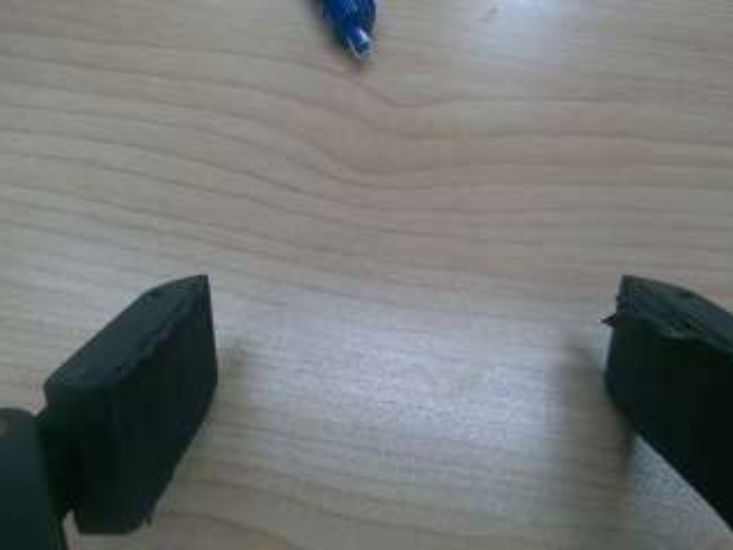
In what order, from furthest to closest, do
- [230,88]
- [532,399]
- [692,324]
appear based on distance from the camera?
[230,88] > [532,399] > [692,324]

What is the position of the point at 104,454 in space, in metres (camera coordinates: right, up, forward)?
(-0.033, -0.023, 0.063)

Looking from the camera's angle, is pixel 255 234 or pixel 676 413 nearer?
pixel 676 413

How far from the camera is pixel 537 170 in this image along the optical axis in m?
0.130

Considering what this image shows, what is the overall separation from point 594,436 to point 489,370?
0.079 ft

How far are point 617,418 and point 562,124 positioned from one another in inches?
3.14

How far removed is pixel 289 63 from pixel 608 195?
98mm

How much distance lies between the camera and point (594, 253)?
119mm

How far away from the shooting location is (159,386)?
72 millimetres

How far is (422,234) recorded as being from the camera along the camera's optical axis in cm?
12.1

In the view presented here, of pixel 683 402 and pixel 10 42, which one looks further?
pixel 10 42

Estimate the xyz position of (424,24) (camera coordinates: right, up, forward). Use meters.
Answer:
(0.019, 0.080, 0.158)

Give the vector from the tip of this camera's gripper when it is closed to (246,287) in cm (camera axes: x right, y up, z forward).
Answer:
(-3.7, 0.4, 0.3)

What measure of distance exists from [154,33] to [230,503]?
0.141m

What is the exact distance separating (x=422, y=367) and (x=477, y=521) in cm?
3.1

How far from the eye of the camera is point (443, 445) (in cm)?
9.9

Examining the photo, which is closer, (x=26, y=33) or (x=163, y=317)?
(x=163, y=317)

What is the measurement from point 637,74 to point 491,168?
59 millimetres

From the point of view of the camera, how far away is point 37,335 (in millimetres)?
109

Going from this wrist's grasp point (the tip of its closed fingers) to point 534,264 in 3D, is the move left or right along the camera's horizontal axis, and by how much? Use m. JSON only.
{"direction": "right", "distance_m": 0.031}

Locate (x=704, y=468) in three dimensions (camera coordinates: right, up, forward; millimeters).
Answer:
(47, -27, 69)

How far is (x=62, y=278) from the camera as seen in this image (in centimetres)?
11.6

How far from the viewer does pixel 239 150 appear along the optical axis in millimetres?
134

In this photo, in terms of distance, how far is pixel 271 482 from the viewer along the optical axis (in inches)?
3.76

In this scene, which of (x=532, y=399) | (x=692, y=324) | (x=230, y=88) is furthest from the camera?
(x=230, y=88)

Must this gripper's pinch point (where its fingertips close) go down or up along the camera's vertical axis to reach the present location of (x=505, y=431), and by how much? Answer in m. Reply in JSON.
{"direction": "down", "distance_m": 0.025}

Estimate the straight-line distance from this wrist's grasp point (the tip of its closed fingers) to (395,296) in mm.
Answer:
3
